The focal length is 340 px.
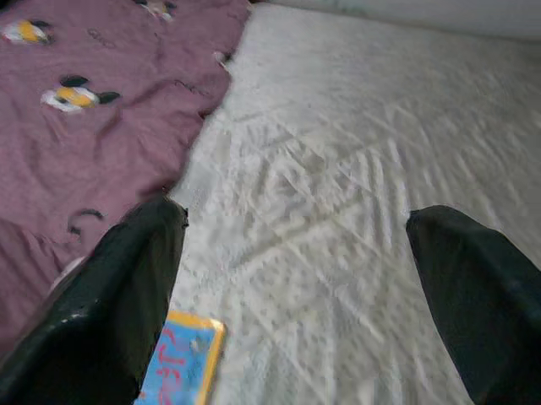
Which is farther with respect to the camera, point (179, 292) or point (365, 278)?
point (365, 278)

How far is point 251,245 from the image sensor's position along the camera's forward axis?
480mm

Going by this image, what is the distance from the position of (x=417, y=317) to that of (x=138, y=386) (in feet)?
1.405

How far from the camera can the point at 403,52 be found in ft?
3.423

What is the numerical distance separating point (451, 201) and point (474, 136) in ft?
0.844

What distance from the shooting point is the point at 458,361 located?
0.079 m

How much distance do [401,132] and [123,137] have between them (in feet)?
1.809

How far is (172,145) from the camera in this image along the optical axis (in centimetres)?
57.6

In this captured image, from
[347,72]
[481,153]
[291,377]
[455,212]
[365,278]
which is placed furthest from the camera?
[347,72]

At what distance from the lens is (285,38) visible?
1.022m

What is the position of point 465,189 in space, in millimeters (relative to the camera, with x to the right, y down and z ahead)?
(353, -20, 616)

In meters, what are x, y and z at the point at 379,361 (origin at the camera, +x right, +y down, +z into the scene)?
(0.124, 0.183, 0.385)

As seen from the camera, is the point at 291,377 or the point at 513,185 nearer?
the point at 291,377

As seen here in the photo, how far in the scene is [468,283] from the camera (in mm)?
73

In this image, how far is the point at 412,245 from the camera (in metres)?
0.106

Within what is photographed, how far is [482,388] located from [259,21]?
3.951ft

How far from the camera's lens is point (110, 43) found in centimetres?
82.8

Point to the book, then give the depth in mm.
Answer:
(182,359), 362 mm
